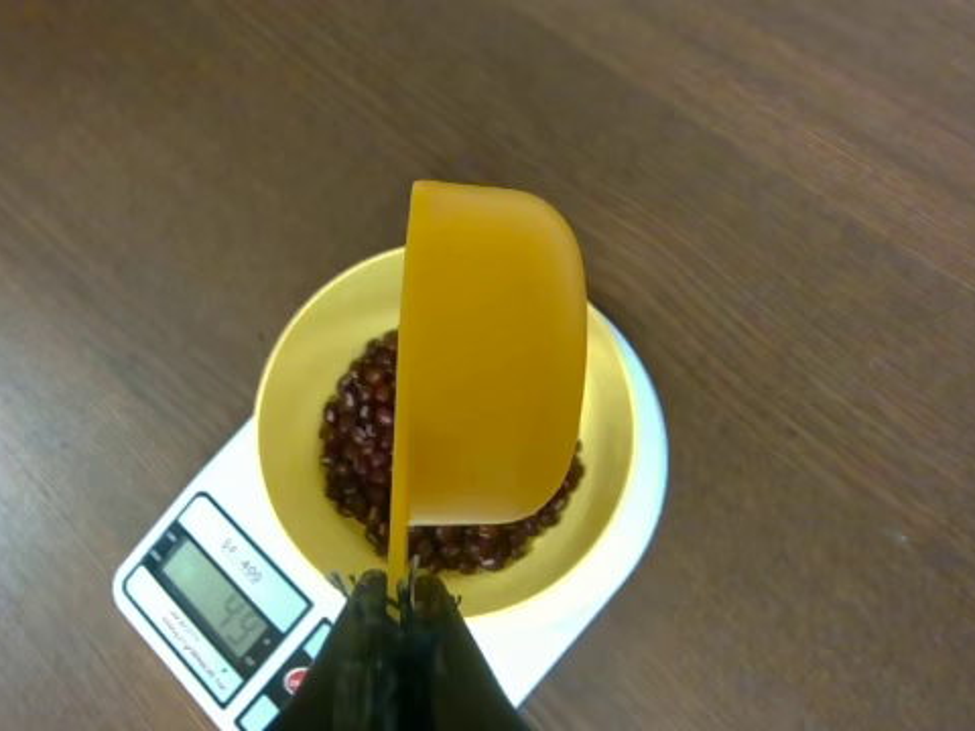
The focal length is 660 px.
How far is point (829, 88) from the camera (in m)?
0.309
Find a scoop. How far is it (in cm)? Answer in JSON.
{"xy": [492, 287], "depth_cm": 10.8}
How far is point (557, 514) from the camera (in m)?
0.230
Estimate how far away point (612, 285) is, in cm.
29.7
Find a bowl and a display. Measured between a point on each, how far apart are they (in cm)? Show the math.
Bowl: at (348, 313), depth ≈ 23.6 cm
Display: at (232, 618), depth ≈ 26.2 cm
Gap in the image plane ≈ 12.9 cm
Depth gap = 26.2 - 23.6 = 2.6 cm
Total distance = √(gap in the image plane² + depth gap²) = √(12.9² + 2.6²) = 13.2 cm
